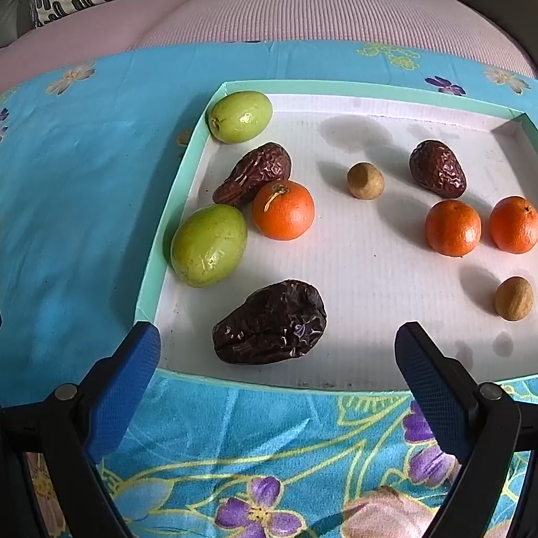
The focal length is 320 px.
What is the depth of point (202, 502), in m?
0.115
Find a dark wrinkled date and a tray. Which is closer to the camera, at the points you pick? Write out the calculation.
Dark wrinkled date: at (281, 321), depth ~ 13.8 cm
Tray: at (377, 276), depth ~ 17.9 cm
Depths: 13.8 < 17.9
Closer to the camera: dark wrinkled date
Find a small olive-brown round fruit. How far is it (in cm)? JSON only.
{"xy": [514, 294], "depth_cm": 14.4}
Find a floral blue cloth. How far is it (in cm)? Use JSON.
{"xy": [36, 212], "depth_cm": 22.4}
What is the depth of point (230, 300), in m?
0.176
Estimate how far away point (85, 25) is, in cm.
52.6
